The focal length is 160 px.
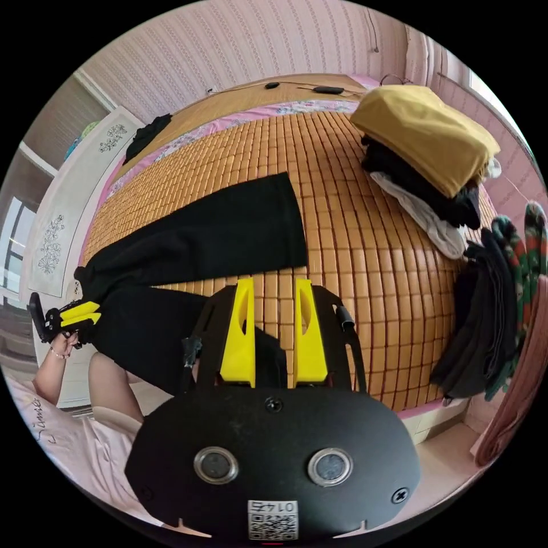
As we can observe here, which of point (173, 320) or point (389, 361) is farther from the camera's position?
point (173, 320)

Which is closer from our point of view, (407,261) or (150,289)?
(407,261)

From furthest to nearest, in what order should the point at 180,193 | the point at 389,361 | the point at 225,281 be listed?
the point at 180,193
the point at 225,281
the point at 389,361

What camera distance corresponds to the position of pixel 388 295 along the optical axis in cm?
22.9

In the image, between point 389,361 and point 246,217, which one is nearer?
point 389,361

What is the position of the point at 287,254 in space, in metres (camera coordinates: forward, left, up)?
(0.278, -0.022, 0.044)

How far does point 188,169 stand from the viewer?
43.1cm

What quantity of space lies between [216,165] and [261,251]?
0.351 meters

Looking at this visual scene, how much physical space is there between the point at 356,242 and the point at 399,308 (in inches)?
5.42

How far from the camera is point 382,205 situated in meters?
0.265

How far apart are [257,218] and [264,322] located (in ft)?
0.665

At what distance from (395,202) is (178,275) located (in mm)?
504

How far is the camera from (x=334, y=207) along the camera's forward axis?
285mm

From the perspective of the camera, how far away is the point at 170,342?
29.4cm

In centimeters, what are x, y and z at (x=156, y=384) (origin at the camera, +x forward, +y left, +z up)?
(27.8, 29.5, -26.0)

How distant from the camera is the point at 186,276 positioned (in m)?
0.319

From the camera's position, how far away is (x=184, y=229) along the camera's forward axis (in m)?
0.353

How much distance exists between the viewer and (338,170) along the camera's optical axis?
30.3 centimetres

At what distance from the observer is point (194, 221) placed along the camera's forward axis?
0.352m

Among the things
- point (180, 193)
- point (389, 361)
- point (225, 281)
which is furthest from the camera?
point (180, 193)

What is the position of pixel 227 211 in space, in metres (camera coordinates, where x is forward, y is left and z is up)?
(0.335, 0.108, 0.154)

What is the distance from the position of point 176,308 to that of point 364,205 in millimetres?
452

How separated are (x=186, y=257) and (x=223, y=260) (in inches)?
4.05
